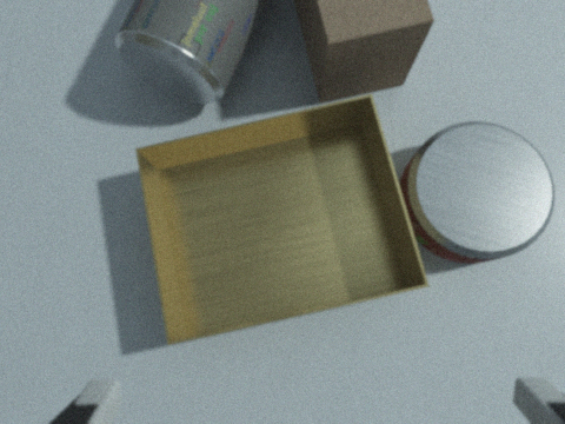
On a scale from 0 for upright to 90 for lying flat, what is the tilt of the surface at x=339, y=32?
About 90°.
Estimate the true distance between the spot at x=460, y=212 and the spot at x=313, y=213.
About 4 inches.
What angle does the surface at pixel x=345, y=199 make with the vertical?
About 90°.
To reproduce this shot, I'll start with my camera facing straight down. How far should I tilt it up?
About 12°.
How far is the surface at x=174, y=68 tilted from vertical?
About 0°.
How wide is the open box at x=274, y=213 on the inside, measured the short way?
About 5 inches.
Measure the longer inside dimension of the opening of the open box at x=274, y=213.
About 6 inches.
